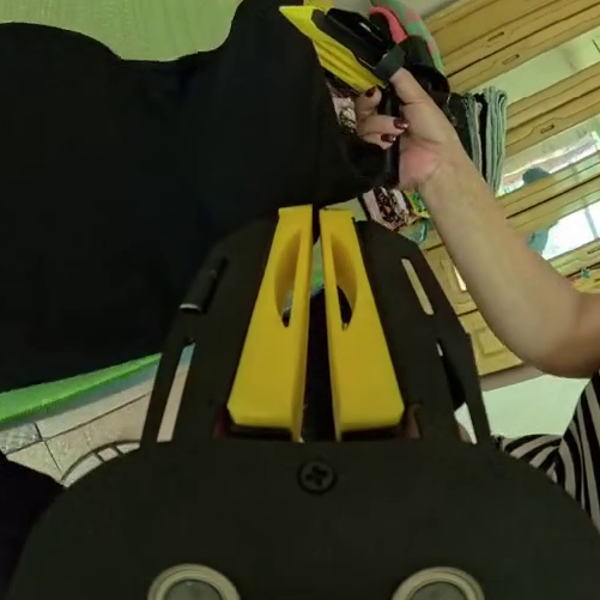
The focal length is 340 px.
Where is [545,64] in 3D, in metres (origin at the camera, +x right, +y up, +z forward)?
(1.309, 1.156, 1.163)

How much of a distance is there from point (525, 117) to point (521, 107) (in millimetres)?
61

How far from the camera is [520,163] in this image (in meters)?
1.43

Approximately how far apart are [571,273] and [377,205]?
1307 mm

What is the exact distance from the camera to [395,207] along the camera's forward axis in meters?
0.94

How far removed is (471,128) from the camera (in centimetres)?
117.2

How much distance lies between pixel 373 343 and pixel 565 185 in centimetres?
192.5

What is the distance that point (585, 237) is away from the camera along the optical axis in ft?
4.47

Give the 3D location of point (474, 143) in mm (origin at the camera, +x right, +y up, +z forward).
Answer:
(740, 627, 1182)

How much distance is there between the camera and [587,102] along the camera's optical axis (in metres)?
1.12

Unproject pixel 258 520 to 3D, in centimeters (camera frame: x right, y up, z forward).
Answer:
(-0.7, -3.7, 5.0)

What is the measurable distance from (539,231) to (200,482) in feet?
6.40

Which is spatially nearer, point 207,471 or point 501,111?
point 207,471

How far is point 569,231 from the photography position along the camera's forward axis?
140.5 centimetres

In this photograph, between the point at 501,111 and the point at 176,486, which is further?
the point at 501,111

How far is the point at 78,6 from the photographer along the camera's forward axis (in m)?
0.30

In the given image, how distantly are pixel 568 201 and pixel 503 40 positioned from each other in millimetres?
937

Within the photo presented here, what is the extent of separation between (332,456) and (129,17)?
2.157ft

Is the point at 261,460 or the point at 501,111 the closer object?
the point at 261,460

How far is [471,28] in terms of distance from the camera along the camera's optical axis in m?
1.26

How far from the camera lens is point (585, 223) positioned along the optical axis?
134.5 centimetres
